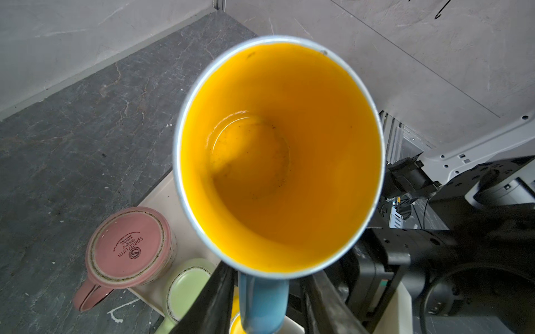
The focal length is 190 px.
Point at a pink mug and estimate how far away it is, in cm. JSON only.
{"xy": [132, 242], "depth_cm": 22.8}
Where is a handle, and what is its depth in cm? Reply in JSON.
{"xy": [86, 291], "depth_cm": 22.0}
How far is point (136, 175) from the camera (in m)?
0.369
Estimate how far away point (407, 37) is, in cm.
53.1
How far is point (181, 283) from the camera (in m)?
0.232
